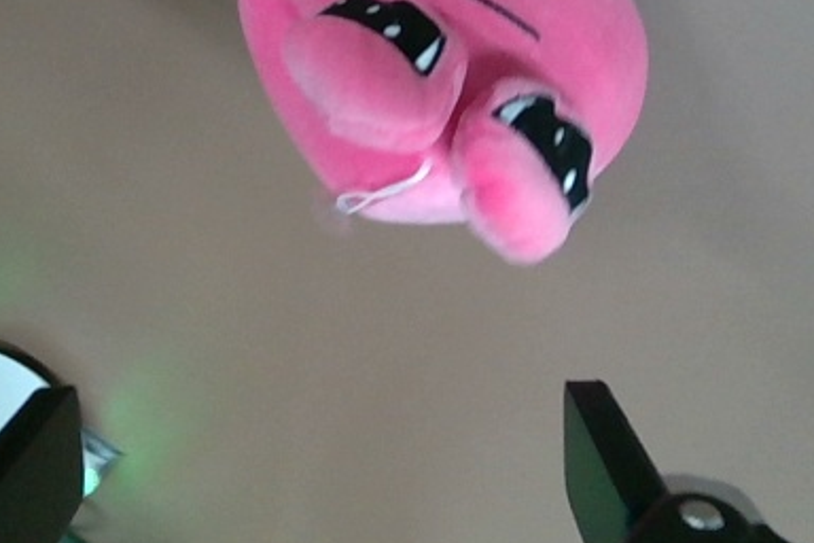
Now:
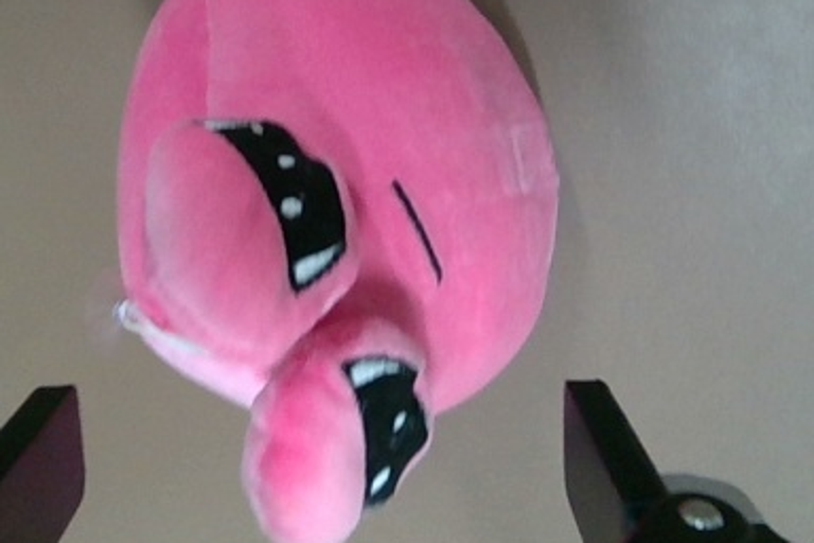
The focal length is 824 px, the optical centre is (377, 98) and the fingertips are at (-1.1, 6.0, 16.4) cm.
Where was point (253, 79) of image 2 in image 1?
out of view
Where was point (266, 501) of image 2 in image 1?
[495, 229]
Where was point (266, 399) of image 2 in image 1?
[455, 166]
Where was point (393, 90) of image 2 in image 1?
out of view
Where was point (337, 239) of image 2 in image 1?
[436, 35]
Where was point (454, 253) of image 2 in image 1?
[536, 13]
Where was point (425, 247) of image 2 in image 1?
[511, 20]
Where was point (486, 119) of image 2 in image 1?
out of view
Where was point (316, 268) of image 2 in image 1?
[431, 56]
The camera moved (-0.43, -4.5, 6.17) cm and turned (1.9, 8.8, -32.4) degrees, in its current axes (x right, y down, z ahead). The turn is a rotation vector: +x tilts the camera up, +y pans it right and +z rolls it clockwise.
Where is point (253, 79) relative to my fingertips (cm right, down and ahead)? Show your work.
Match in image 1: out of view, so can't triangulate
Depth by eye ~ 23.9 cm
Right of the camera = (x - centre x) * depth / focal length = (253 - 377) * 23.9 / 824 = -3.6 cm
Down from the camera = (y - centre y) * depth / focal length = (79 - 98) * 23.9 / 824 = -0.6 cm
Offset = (right, down, depth) - fingertips = (-3.6, -0.6, 23.9) - (-1.1, 6.0, 16.4) = (-2.5, -6.6, 7.5) cm
Between the fingers? no
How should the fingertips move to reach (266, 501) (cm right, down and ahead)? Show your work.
Match in image 1: (495, 229)
Lens distortion: small
With the camera's turn undone = (495, 229) rotated by (-1.9, -8.8, 32.4) degrees = (278, 264)
Parallax in y = 264 - 501 = -237 px
Pixels from centre = 264 - 98 = 166 px
Depth = (focal length * move down - pixels from centre * move ahead) / parallax = (824 * (-4.5) - 166 * 6.17) / (-237) = (-3708 - 1024.22) / (-237) = -4732.22 / (-237) = 20.0 cm
Right of the camera = (x - centre x) * depth / focal length = (266 - 377) * 20.0 / 824 = -2.7 cm
Down from the camera = (y - centre y) * depth / focal length = (501 - 98) * 20.0 / 824 = 9.8 cm
Offset = (right, down, depth) - fingertips = (-2.7, 9.8, 20.0) - (-1.1, 6.0, 16.4) = (-1.6, 3.8, 3.6) cm
Between the fingers? no
